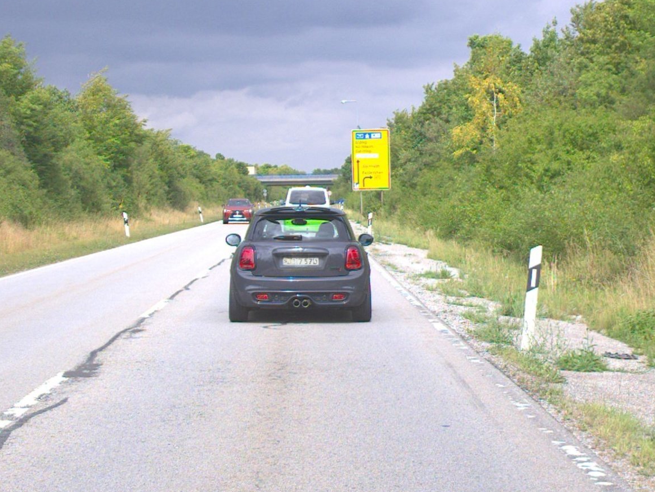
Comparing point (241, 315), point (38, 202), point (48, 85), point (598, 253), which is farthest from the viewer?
point (48, 85)

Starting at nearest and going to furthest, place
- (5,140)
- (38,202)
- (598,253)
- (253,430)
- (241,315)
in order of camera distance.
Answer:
1. (253,430)
2. (241,315)
3. (598,253)
4. (38,202)
5. (5,140)

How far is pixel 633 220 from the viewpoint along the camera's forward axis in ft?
104

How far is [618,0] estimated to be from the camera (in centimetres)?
5373

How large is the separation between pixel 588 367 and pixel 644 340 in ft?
14.0

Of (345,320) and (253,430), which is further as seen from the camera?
(345,320)

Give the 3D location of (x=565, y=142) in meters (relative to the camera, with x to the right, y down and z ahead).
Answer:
(5.91, -2.55, 48.05)

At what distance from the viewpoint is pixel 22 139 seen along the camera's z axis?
73.8 m

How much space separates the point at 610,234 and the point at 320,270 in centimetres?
1345

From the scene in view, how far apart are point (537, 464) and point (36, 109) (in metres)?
66.0

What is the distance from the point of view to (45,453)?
1151cm

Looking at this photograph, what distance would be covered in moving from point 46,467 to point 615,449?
11.3 ft

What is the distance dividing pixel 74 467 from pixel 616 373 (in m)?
8.07

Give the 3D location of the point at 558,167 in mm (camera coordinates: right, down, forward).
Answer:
(5543, -1864, 46444)

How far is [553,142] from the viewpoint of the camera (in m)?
50.3

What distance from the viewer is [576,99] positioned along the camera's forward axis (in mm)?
55060

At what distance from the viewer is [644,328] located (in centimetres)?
2255

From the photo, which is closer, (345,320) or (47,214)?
(345,320)

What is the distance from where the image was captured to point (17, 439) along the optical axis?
12.3m

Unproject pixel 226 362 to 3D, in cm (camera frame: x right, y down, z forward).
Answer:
(-93, 106, 1784)

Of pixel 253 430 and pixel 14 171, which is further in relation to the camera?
pixel 14 171

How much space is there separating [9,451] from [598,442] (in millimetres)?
3646

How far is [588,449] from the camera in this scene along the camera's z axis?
38.2 ft
